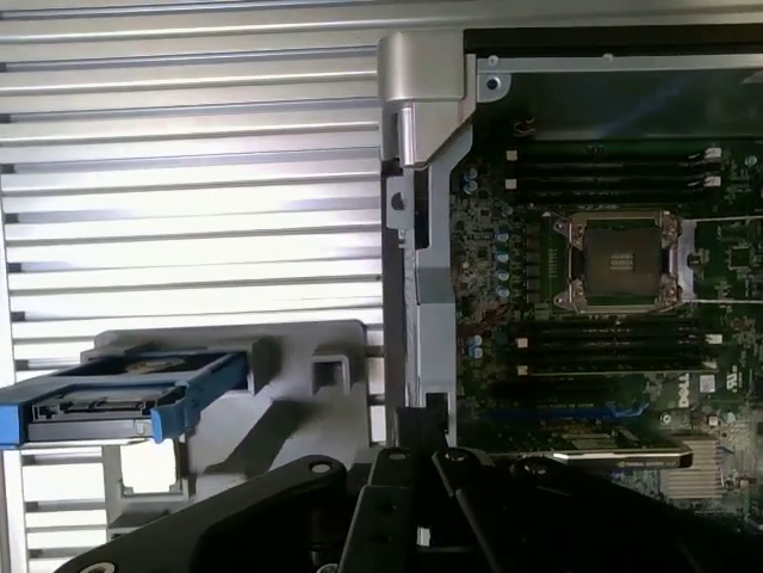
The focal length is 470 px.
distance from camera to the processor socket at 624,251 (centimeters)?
35.3
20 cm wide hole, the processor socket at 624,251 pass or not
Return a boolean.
true
